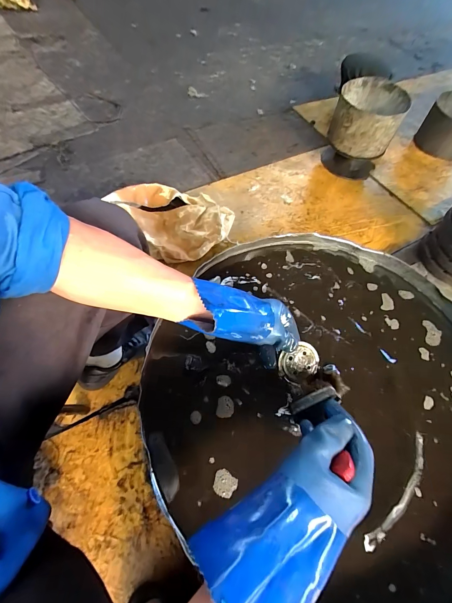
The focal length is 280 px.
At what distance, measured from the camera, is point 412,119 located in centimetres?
157.1

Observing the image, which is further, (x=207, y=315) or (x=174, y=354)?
(x=174, y=354)

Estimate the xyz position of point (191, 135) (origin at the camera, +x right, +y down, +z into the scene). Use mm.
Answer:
(-166, -792, 1338)

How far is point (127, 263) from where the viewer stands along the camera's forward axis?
0.344 m

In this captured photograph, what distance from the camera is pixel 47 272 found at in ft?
0.991

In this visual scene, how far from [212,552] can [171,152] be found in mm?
1416

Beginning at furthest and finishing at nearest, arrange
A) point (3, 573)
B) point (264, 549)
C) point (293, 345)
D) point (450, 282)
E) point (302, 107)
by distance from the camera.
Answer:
point (302, 107)
point (450, 282)
point (293, 345)
point (3, 573)
point (264, 549)

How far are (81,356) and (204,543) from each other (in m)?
0.308

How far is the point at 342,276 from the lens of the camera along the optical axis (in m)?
0.558

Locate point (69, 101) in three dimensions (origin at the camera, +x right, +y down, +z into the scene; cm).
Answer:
(-74.8, -95.6, 134.5)

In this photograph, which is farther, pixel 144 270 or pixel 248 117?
pixel 248 117

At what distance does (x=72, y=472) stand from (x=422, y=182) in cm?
168.7

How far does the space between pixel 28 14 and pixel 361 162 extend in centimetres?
201.5

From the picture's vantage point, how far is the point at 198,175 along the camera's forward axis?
3.954ft

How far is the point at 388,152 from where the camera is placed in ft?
4.675

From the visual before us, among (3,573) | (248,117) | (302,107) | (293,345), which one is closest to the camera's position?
(3,573)

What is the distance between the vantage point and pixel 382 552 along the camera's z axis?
1.147 ft

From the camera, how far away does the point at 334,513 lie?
24.8 cm

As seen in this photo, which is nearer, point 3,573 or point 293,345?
point 3,573

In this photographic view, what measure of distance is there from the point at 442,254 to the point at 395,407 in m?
0.756

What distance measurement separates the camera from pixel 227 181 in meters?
1.233

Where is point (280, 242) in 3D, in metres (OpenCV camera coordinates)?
(0.113, -0.123, 0.585)

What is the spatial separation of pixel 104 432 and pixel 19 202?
642 millimetres
